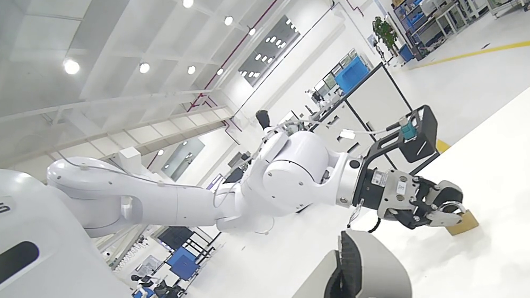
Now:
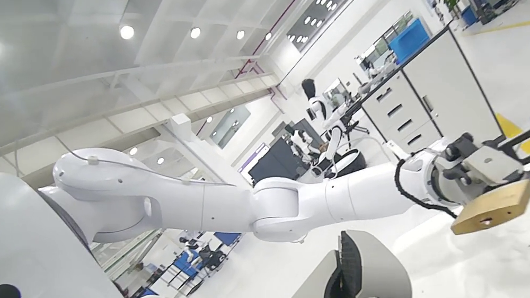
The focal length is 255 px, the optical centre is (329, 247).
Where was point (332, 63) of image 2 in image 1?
[284, 97]
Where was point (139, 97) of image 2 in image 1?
[84, 132]
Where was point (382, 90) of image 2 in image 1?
[330, 118]
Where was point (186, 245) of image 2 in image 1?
[139, 283]
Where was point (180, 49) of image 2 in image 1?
[129, 83]
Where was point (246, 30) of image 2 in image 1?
[197, 65]
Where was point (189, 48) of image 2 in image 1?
[138, 83]
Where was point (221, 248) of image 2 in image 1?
[179, 283]
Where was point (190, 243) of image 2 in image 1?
[143, 280]
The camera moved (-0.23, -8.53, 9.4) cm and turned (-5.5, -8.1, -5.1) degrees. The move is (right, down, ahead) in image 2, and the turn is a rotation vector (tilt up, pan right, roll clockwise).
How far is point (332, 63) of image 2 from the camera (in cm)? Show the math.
Same point in image 1: (284, 97)
Lens distortion: small
Without the rotation = (284, 97) rotated by (5.5, 8.1, 5.1) degrees = (334, 62)
Shift in x = 334 - 332 = 2 px, too small to triangulate
Depth ≈ 543.0 cm
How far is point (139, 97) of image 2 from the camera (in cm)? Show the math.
Same point in image 1: (84, 132)
Lens distortion: too large to triangulate
Depth ≈ 398.5 cm
